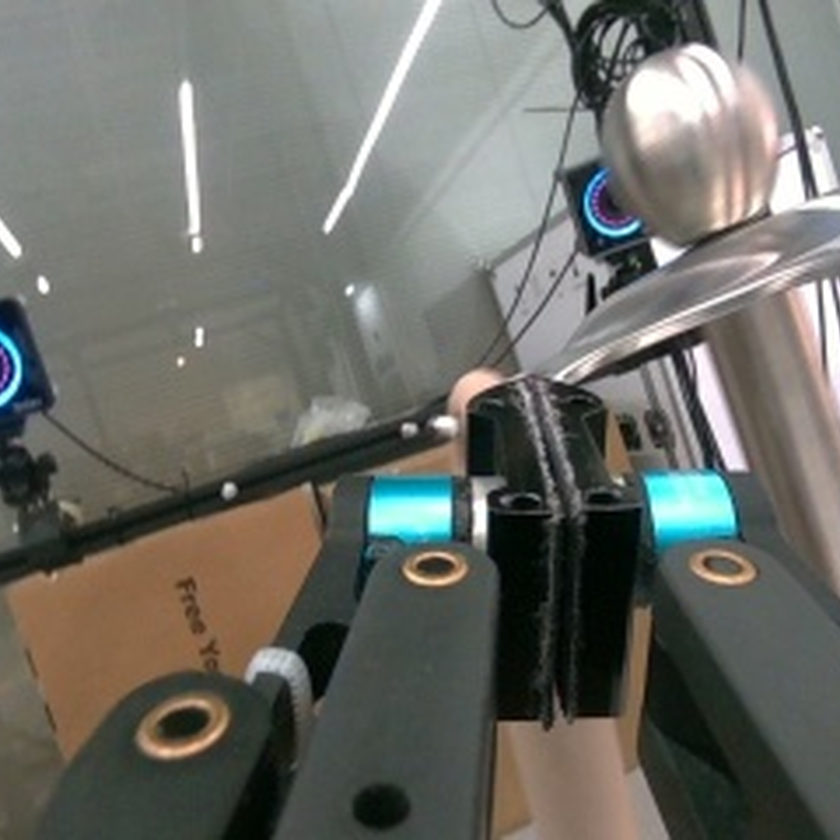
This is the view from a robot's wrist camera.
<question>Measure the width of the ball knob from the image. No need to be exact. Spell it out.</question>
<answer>thirty millimetres</answer>
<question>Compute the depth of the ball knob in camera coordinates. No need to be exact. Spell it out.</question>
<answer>one hundred thirty-six millimetres</answer>
